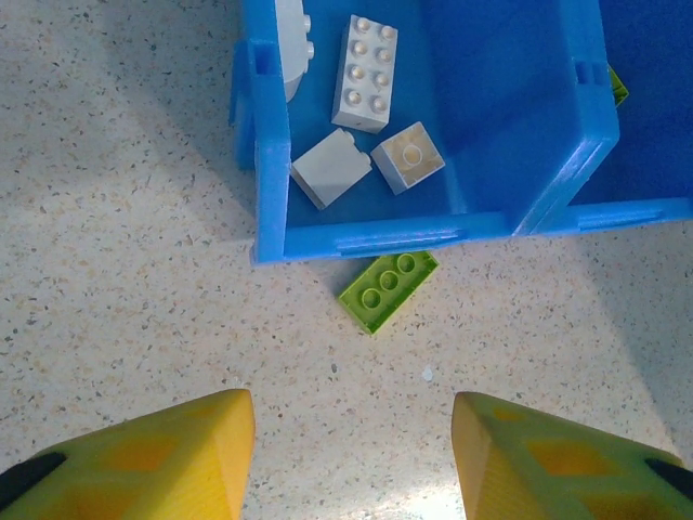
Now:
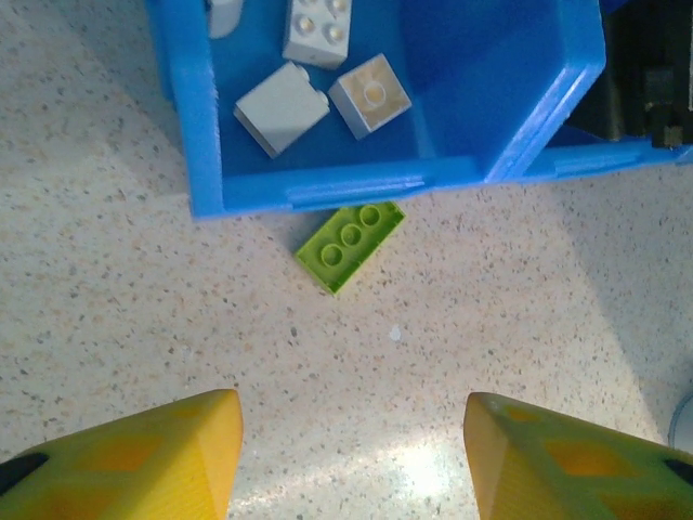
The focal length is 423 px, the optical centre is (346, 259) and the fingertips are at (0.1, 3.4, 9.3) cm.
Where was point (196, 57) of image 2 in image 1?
[279, 136]
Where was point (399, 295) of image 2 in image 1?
[432, 337]
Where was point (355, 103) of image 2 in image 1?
[395, 163]
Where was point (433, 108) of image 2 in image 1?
[465, 169]
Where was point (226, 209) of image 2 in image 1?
[285, 256]
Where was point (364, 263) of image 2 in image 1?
[400, 307]
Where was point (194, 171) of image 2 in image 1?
[263, 224]
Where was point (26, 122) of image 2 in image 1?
[118, 178]
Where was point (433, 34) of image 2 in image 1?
[466, 105]
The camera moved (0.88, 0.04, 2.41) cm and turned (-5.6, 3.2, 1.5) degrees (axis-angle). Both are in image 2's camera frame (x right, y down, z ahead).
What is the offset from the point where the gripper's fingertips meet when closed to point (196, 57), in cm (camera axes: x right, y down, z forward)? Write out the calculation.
Match in image 1: (279, 136)
Lens distortion: small
With the camera's turn undone = (279, 136) rotated by (5.6, -3.2, -1.5) degrees = (248, 90)
Shift in x = 248 - 196 = 52 px
Pixels from centre = 248 - 346 = -98 px
Depth = (focal length * move right - pixels from centre * move ahead) / shift = (423 * 0.88 - (-98) * 2.41) / 52 = (372.24 - (-236.18)) / 52 = 608.42 / 52 = 11.7 cm
Right of the camera = (x - centre x) * depth / focal length = (196 - 346) * 11.7 / 423 = -4.1 cm
Down from the camera = (y - centre y) * depth / focal length = (57 - 259) * 11.7 / 423 = -5.6 cm
From the fingertips = (right, down, depth) - fingertips = (-4.1, -5.6, 11.7) - (0.1, 3.4, 9.3) = (-4.2, -9.0, 2.4) cm
Is that point where the fingertips would close? no
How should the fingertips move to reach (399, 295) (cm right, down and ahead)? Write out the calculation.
Match in image 1: (432, 337)
Lens distortion: small
With the camera's turn undone = (432, 337) rotated by (5.6, -3.2, -1.5) degrees = (408, 292)
Shift in x = 408 - 399 = 9 px, too small to triangulate
Depth ≈ 26.0 cm
Right of the camera = (x - centre x) * depth / focal length = (399 - 346) * 26.0 / 423 = 3.3 cm
Down from the camera = (y - centre y) * depth / focal length = (295 - 259) * 26.0 / 423 = 2.2 cm
From the fingertips = (right, down, depth) - fingertips = (3.3, 2.2, 26.0) - (0.1, 3.4, 9.3) = (3.2, -1.2, 16.7) cm
Is that point where the fingertips would close? no
